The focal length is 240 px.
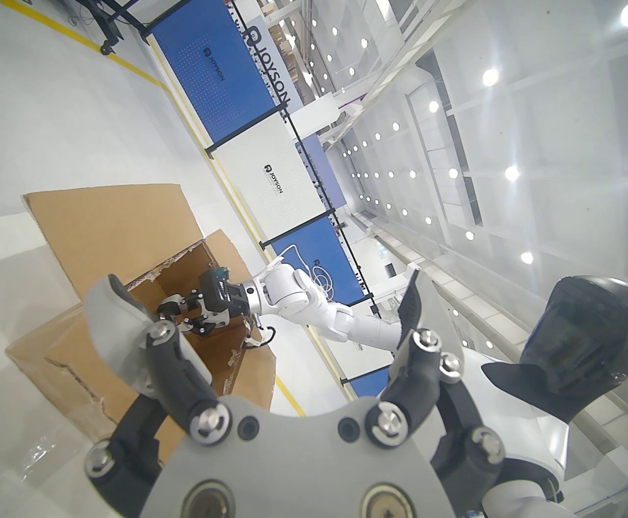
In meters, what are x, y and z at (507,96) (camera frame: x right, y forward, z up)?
(3.238, 3.374, 2.609)

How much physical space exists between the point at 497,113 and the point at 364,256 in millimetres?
4059

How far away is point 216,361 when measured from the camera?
472 millimetres

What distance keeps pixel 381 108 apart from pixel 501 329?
232.93 inches

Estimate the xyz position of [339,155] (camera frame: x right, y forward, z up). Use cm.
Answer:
(122.0, 719.0, 331.0)

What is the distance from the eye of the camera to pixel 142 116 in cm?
194.4

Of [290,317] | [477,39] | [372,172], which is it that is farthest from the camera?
[372,172]

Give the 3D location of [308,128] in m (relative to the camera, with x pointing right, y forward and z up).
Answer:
(0.187, 5.015, 2.913)

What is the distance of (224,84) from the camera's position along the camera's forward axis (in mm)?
2721

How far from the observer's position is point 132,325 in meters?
0.08

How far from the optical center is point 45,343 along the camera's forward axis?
23.9 cm

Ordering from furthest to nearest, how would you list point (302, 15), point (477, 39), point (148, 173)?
point (302, 15), point (477, 39), point (148, 173)

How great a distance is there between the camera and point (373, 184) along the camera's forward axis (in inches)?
289.36

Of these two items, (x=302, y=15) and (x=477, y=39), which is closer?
(x=477, y=39)

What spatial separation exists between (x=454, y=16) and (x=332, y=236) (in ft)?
13.29

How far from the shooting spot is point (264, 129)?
2845 millimetres

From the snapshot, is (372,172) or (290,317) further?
(372,172)

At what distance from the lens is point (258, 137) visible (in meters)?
2.88

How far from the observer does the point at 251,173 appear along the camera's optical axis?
302.6cm

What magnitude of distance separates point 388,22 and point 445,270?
5.61 metres

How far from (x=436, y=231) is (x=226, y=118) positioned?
5.79 m

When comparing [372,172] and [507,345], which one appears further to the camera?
[372,172]

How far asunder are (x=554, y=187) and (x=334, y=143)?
17.923 feet
